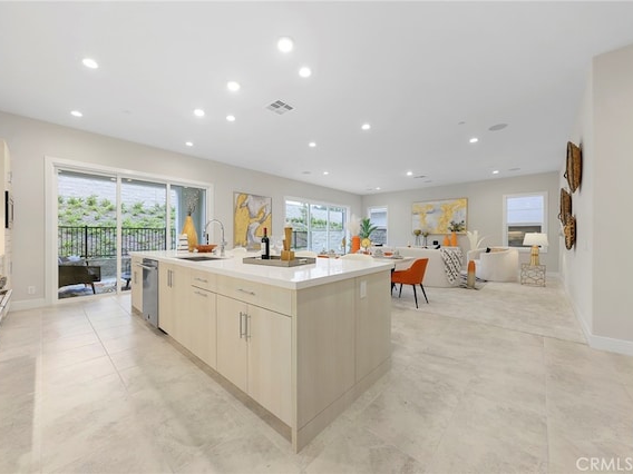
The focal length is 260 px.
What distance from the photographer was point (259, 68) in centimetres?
273

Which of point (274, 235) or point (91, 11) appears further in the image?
point (274, 235)

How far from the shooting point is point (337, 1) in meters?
1.98

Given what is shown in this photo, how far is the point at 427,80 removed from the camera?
3046mm

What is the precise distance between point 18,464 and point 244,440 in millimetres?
1069

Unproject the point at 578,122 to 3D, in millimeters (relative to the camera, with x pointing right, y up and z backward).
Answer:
(3462, 1512, -3647)

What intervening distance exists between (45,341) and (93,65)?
9.54ft

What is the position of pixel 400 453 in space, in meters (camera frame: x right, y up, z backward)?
(0.42, -1.10, -1.36)

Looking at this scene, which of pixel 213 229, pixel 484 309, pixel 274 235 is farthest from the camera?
pixel 274 235

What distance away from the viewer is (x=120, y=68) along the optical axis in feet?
8.83

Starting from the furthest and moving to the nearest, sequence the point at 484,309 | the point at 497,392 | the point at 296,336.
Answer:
the point at 484,309, the point at 497,392, the point at 296,336

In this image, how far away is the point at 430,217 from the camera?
9449 millimetres

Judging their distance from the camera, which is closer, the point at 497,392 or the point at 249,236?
the point at 497,392

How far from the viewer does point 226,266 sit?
6.22ft

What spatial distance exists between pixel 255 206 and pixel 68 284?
405cm

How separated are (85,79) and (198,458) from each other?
12.6ft

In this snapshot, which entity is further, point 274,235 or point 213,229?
point 274,235

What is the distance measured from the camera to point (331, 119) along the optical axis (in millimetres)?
4045

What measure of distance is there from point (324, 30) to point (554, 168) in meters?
7.71

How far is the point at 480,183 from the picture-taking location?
337 inches

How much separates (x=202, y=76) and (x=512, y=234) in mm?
9005

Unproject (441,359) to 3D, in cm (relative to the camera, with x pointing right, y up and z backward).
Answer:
(110, -110, -239)

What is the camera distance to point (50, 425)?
148 cm
